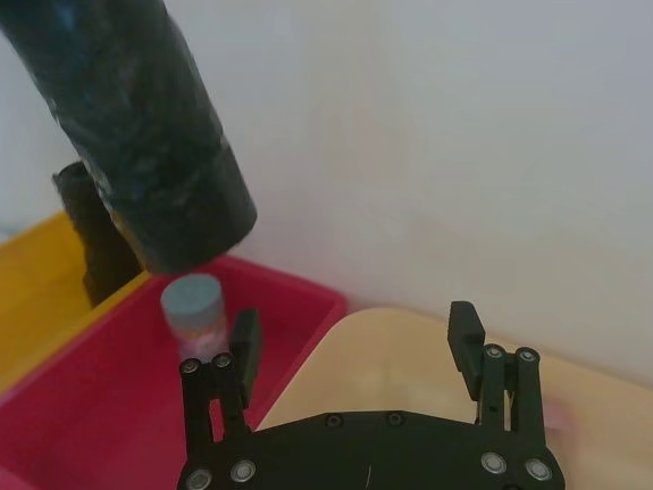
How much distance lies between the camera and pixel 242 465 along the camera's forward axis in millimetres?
107

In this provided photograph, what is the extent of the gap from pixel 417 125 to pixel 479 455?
23.3 centimetres

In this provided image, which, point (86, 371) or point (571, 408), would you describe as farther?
point (86, 371)

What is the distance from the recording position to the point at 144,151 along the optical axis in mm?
131

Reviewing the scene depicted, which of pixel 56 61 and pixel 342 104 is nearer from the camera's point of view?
pixel 56 61

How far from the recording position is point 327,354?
0.350 metres

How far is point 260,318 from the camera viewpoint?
445 mm

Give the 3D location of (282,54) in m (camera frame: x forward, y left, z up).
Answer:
(0.314, 0.031, 0.136)

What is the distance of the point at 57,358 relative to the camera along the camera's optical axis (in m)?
0.339

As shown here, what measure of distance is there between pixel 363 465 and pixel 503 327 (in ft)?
0.890

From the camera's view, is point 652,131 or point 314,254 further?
point 314,254

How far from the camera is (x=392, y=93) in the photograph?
0.293 metres

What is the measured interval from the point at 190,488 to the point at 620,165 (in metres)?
0.269

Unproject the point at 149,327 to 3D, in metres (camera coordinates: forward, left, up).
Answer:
(0.416, 0.163, -0.076)

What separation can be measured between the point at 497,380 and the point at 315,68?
0.244 metres

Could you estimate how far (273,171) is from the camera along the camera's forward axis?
14.80 inches

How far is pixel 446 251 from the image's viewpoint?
0.336 metres
